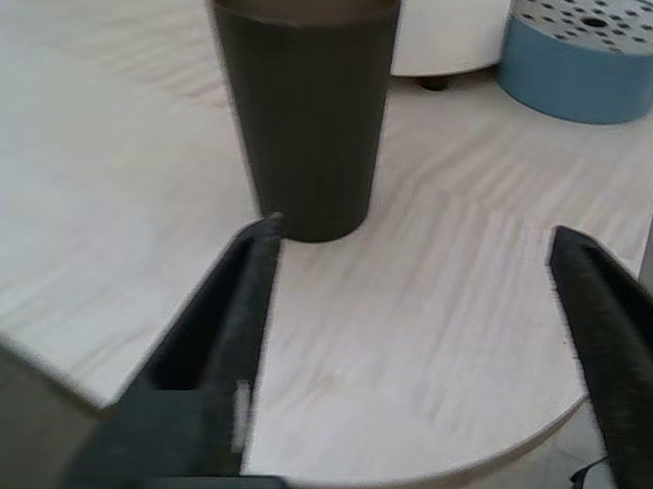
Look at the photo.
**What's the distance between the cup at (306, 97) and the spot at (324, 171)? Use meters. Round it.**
0.04 m

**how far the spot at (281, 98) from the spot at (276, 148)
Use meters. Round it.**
0.03 m

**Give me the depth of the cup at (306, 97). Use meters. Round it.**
0.23 m

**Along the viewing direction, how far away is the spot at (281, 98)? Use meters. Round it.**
0.23 m

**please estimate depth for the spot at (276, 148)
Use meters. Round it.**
0.25 m

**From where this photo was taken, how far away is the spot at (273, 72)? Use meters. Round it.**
0.22 m

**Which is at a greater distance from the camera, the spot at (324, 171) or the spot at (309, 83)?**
The spot at (324, 171)

